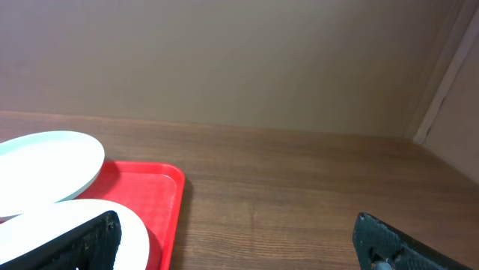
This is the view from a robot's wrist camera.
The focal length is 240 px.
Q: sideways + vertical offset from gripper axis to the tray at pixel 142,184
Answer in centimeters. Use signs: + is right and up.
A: -15.3, -16.4
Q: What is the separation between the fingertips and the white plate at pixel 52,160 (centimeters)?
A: 43.5
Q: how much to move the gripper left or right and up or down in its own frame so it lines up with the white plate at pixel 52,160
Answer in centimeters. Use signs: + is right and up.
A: -31.0, -13.5
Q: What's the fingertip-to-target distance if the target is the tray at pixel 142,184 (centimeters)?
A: 33.3
